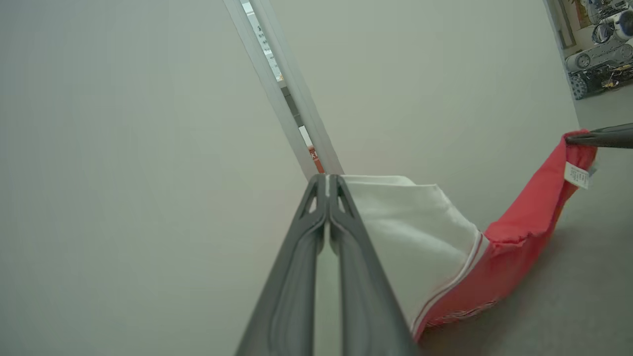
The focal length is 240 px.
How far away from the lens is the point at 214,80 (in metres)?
0.461

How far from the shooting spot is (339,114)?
542 mm

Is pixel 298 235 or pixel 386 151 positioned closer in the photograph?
pixel 298 235

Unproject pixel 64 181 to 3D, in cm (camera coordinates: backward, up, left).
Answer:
(-38.3, -1.9, 42.0)

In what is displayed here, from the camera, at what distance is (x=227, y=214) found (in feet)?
1.531

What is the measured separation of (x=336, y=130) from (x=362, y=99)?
100 mm

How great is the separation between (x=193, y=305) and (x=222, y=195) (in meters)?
0.215

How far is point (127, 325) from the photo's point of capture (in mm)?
411

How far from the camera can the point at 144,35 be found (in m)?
0.422

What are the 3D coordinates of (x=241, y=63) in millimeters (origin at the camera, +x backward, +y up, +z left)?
(-477, 213, 148)

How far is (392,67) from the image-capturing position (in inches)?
23.00

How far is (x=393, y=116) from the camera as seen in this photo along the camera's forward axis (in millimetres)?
584

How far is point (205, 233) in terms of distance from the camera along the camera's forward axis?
0.454 metres

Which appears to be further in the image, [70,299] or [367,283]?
[70,299]

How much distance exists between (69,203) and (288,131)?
39.9 cm

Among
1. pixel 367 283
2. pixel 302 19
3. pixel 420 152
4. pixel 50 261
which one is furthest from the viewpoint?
pixel 420 152

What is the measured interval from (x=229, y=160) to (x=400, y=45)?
492 mm
